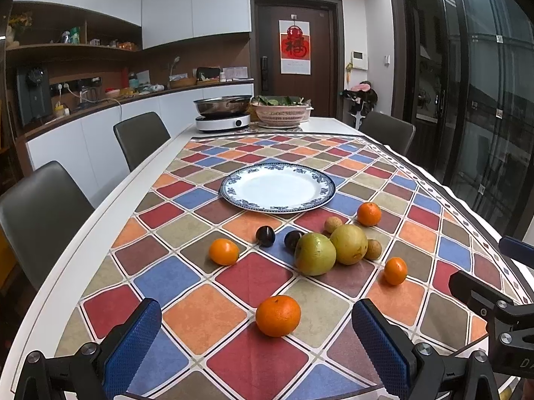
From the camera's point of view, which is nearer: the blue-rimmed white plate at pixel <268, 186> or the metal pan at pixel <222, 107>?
the blue-rimmed white plate
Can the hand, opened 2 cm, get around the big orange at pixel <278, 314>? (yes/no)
no
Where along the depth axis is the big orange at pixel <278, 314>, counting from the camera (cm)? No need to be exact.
19 cm
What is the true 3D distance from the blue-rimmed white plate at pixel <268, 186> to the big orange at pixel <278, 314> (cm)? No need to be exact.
30 cm
